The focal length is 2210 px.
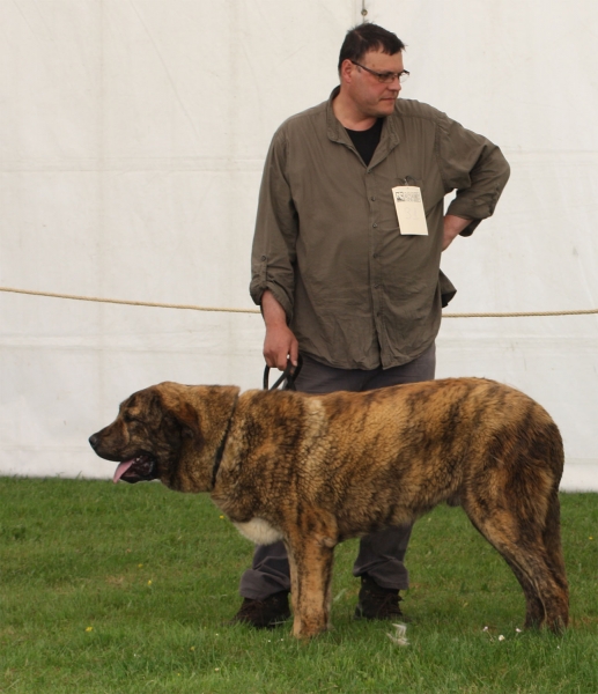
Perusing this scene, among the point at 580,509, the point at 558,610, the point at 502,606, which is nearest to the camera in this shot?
the point at 558,610

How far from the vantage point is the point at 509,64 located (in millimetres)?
15586

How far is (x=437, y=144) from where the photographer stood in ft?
32.6

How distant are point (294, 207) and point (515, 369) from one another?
6.47 meters

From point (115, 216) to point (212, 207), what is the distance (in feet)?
2.48

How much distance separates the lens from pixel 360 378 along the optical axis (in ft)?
32.2

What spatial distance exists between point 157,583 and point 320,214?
2763 mm

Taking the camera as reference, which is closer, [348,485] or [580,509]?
[348,485]

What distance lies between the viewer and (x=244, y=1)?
629 inches

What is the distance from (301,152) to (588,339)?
260 inches

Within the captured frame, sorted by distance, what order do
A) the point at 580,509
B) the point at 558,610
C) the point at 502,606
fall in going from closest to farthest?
the point at 558,610 < the point at 502,606 < the point at 580,509

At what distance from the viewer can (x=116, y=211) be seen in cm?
1667

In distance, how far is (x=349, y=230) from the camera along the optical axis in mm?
9570

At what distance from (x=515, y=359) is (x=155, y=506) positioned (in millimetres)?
2840

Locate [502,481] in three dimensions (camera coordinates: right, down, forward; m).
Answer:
(0.77, 0.51, 8.36)

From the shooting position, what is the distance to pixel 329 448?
8.68m

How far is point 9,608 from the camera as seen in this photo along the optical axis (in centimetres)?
1051

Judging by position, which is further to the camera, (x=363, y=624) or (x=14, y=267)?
(x=14, y=267)

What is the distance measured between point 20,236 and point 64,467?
183 cm

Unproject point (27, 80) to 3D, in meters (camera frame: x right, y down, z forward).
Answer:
(-2.04, -2.01, 16.66)

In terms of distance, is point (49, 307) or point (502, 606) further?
point (49, 307)

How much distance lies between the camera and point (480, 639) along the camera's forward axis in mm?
8430

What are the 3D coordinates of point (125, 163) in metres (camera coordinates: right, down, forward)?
(-1.30, -1.38, 16.61)
